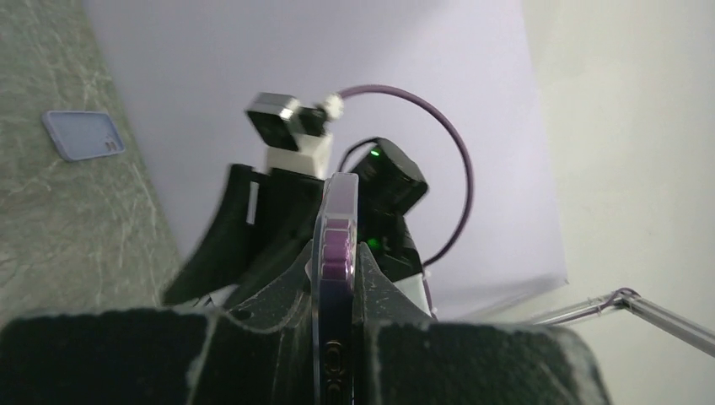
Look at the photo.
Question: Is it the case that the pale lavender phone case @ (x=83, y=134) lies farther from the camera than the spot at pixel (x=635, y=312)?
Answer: No

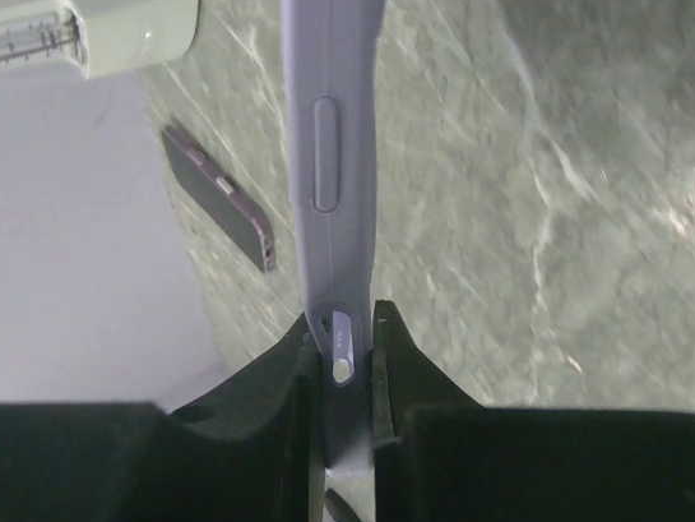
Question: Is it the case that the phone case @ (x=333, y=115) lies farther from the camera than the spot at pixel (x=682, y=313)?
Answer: No

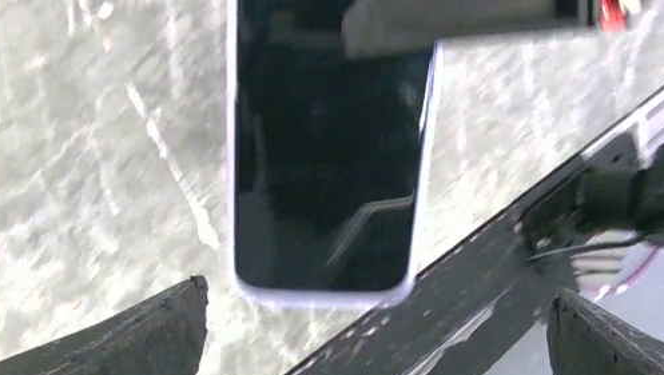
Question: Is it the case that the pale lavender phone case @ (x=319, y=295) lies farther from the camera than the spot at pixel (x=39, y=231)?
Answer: No

